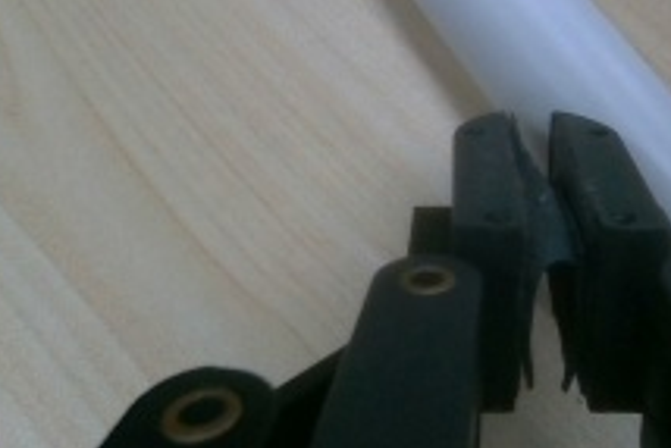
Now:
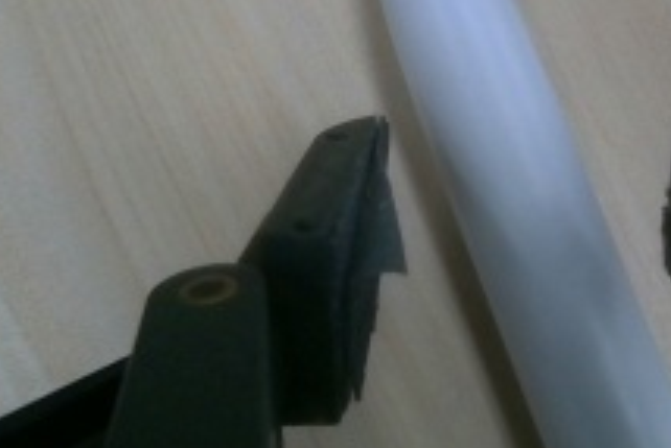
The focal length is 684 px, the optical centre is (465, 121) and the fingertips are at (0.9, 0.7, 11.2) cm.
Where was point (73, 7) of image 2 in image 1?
[76, 7]
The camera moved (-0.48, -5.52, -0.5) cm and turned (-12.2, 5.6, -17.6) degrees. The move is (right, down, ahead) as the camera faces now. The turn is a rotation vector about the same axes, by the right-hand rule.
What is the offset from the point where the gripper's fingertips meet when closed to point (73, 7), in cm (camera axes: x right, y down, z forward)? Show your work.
Match in image 1: (76, 7)
Lens distortion: small
Without the rotation = (76, 7) rotated by (12.2, -5.6, 17.6) degrees = (31, -306)
Shift in y = -306 - 7 = -313 px
Pixels from centre = -306 - 121 = -427 px
Depth = (focal length × move down - pixels from centre × move ahead) / shift = (684 × (-5.52) - (-427) × (-0.5)) / (-313) = (-3775.68 - 213.5) / (-313) = -3989.18 / (-313) = 12.7 cm
Right of the camera = (x - centre x) × depth / focal length = (73 - 465) × 12.7 / 684 = -7.3 cm
Down from the camera = (y - centre y) × depth / focal length = (7 - 121) × 12.7 / 684 = -2.1 cm
From the fingertips = (right, down, depth) - fingertips = (-7.3, -2.1, 12.7) - (0.9, 0.7, 11.2) = (-8.2, -2.8, 1.5) cm
If I closed now, would that point be between the fingertips? no
